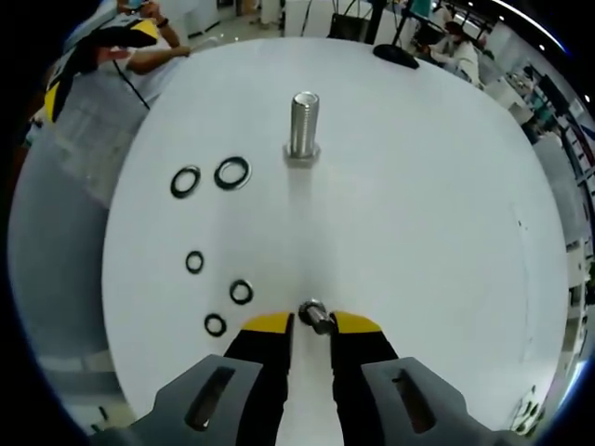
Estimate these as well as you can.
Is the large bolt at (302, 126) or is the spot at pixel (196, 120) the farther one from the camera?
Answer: spot at pixel (196, 120)
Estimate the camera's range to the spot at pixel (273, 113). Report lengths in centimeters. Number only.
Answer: 19.0
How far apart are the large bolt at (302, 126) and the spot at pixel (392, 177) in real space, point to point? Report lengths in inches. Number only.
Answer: 3.9
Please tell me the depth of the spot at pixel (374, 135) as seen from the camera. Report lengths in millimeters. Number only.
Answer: 188
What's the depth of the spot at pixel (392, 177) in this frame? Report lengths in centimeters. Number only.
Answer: 17.2
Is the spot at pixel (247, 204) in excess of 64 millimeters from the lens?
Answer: yep
